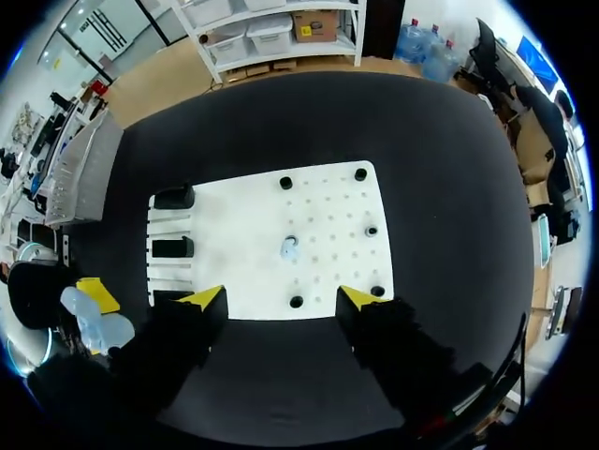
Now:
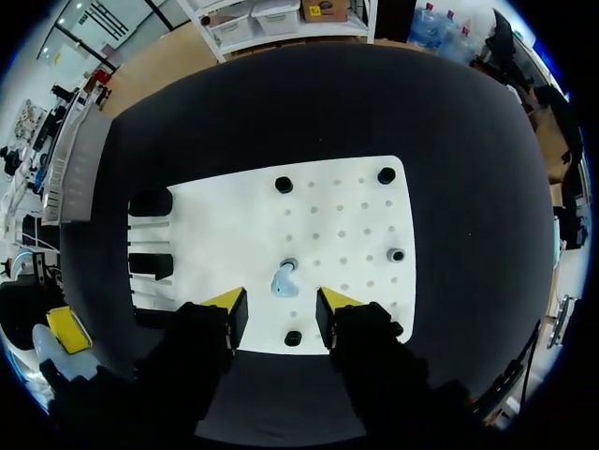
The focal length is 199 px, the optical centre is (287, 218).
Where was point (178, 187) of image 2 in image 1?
[199, 186]
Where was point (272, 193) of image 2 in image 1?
[277, 189]
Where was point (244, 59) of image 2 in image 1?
[245, 84]
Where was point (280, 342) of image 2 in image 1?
[286, 306]
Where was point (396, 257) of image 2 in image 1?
[370, 232]
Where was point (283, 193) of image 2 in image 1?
[285, 189]
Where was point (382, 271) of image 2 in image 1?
[362, 245]
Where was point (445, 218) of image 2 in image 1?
[412, 205]
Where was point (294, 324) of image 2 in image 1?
[297, 291]
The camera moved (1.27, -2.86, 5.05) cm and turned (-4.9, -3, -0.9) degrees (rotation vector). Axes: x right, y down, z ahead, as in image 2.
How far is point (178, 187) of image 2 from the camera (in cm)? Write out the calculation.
Match in image 1: (199, 186)
Lens distortion: too large to triangulate
Depth ≈ 17.6 cm
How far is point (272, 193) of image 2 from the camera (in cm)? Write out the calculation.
Match in image 1: (277, 189)
Lens distortion: small
Without the rotation = (277, 189) rotated by (4.9, 3, 0.9) degrees = (288, 171)
Shift in y = 171 − 193 = -22 px
Pixels from centre = 171 − 218 = -47 px
Depth = (focal length × move down − pixels from centre × move ahead) ÷ shift = (199 × (-2.86) − (-47) × 5.05) ÷ (-22) = (-569.14 − (-237.35)) ÷ (-22) = -331.79 ÷ (-22) = 15.1 cm
